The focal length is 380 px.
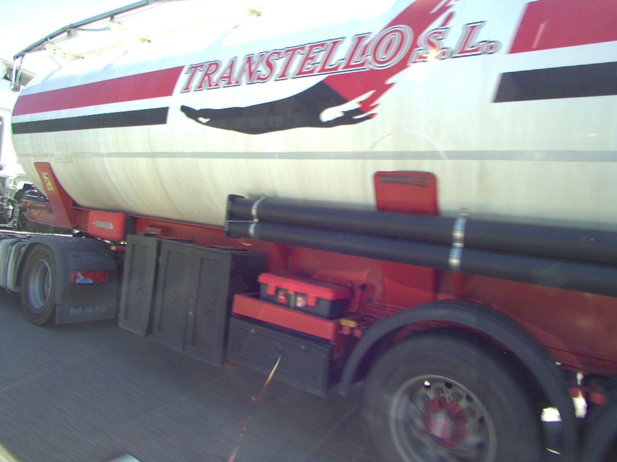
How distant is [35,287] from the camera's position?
16.4 ft

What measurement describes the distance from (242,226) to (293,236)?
24.6 inches

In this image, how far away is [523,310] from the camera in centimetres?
228

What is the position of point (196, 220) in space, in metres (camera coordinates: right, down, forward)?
(-1.20, -0.10, 4.19)

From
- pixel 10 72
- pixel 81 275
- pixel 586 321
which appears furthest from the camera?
pixel 10 72

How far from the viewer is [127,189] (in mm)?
4458

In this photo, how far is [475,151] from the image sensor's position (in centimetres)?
209

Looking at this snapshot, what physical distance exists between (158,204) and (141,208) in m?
0.45

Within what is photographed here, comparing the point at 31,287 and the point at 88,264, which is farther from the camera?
the point at 31,287

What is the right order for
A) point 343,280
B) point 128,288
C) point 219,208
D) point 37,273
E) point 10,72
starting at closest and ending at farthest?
point 343,280 < point 219,208 < point 128,288 < point 37,273 < point 10,72

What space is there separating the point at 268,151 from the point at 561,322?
2.32 meters

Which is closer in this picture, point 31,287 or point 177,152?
point 177,152

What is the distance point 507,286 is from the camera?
228 cm

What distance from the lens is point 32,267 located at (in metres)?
5.27

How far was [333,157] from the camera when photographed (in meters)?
2.71

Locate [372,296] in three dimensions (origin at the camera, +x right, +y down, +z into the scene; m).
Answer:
(0.46, 0.45, 2.71)

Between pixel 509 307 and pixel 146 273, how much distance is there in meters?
3.64

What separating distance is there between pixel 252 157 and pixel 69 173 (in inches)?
127

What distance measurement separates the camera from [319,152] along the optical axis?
2751 millimetres

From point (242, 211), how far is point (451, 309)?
78.7 inches

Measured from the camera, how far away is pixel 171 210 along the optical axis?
4.29 m

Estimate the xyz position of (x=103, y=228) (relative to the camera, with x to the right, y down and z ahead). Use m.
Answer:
(-2.63, -0.02, 5.07)

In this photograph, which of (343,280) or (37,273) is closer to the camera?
(343,280)
